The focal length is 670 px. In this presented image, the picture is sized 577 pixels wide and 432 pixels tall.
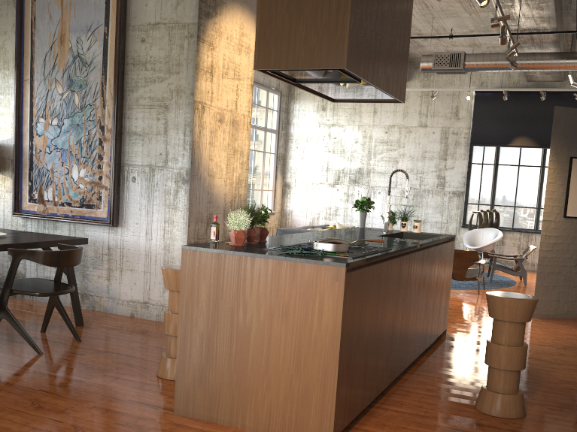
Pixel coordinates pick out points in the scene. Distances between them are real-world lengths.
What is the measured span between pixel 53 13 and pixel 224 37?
219cm

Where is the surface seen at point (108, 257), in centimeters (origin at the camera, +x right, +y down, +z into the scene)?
(-225, 52, 829)

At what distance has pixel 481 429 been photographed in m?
4.97

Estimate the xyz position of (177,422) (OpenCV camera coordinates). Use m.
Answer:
(-0.79, 1.48, 4.68)

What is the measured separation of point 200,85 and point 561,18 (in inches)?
312

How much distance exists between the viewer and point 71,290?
6.61 meters

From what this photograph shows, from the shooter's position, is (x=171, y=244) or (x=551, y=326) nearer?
(x=171, y=244)

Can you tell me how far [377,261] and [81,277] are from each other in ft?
15.4

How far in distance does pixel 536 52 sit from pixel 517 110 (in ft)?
13.9

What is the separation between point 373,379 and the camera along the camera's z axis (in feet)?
17.1

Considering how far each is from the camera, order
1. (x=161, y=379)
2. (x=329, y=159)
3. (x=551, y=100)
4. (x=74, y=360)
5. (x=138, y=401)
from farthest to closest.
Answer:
1. (x=329, y=159)
2. (x=551, y=100)
3. (x=74, y=360)
4. (x=161, y=379)
5. (x=138, y=401)

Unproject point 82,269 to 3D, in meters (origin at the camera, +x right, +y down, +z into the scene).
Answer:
(-2.64, 0.68, 8.46)

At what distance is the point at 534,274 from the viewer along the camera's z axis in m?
16.0

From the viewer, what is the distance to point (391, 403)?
5438 millimetres

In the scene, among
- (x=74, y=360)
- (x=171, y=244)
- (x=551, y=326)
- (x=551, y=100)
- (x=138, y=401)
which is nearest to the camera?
(x=138, y=401)

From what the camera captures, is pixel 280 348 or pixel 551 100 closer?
pixel 280 348

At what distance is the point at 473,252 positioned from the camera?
1199cm

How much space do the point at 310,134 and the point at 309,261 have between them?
15.0m

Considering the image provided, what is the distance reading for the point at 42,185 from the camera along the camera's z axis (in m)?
8.60

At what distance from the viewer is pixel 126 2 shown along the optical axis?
26.5ft

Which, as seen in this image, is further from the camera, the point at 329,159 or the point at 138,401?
the point at 329,159

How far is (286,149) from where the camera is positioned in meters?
19.5

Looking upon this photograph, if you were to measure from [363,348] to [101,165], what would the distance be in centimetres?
468
